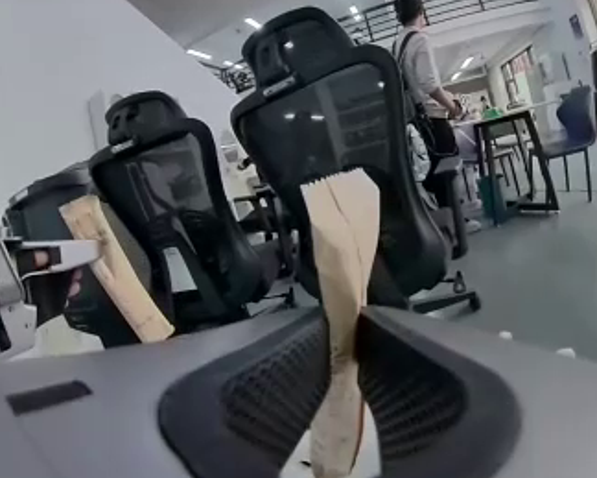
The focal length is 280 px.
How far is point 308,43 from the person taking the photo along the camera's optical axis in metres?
0.55

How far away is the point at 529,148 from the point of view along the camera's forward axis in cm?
157.4

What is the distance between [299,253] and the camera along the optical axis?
0.94m

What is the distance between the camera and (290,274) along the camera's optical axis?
117.8 centimetres

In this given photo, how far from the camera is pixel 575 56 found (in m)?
2.66

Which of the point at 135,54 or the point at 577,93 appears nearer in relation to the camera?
the point at 577,93

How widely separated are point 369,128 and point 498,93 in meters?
6.49

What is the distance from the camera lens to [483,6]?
3506 millimetres

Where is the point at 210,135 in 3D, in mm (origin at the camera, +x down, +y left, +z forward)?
(-293, 265, 777)

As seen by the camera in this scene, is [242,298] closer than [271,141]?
No

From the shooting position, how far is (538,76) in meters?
3.65

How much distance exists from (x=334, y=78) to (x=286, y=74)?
11.1 cm

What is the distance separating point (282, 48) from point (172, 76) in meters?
3.49

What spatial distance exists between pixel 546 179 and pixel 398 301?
5.257 feet

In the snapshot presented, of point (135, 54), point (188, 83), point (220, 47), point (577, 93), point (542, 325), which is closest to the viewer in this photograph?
point (542, 325)

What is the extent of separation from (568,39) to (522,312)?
5.56 metres

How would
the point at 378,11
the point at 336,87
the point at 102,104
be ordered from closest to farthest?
the point at 336,87, the point at 102,104, the point at 378,11

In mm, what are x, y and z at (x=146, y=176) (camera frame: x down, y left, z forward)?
(-187, 506, 869)

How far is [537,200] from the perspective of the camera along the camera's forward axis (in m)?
1.63

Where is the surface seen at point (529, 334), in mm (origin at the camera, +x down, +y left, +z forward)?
(387, -795, 798)

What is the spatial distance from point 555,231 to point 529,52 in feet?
18.48

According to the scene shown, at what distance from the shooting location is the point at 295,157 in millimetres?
758
